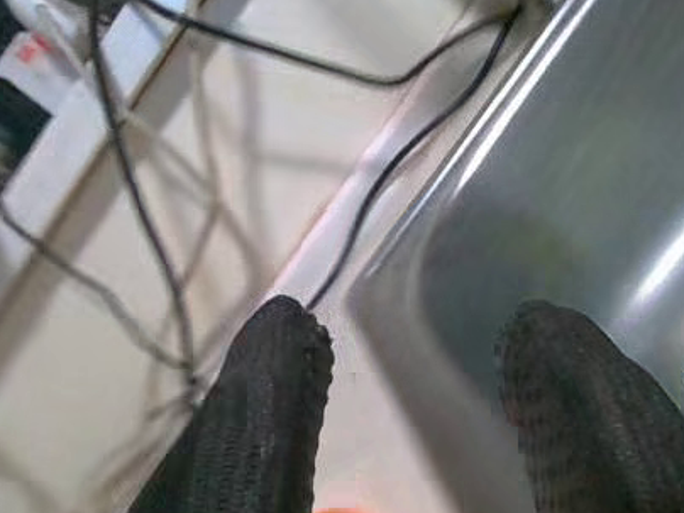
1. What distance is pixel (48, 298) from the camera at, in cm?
51.6 cm.
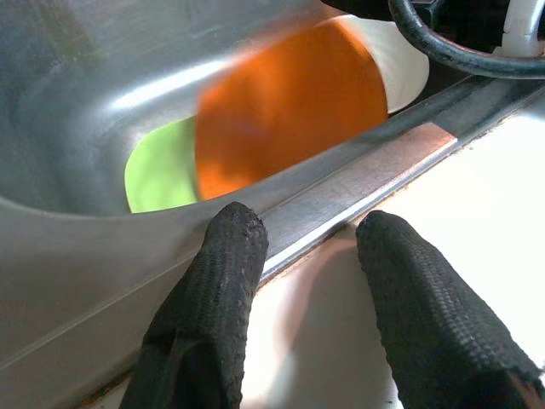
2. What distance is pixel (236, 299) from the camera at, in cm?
6.8 cm.
